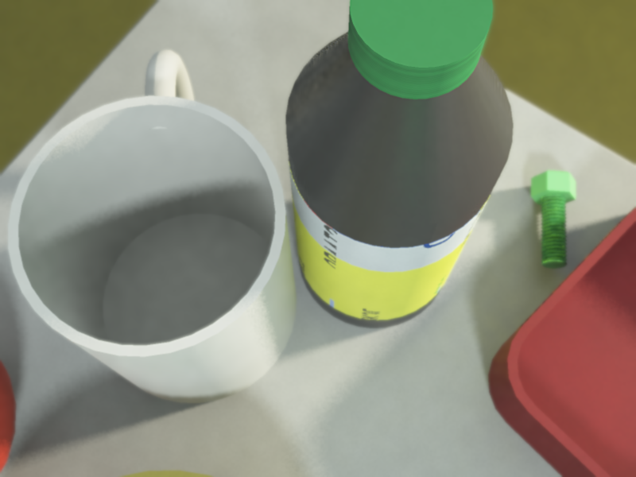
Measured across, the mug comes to 7.7 centimeters.
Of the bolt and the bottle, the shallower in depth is the bottle.
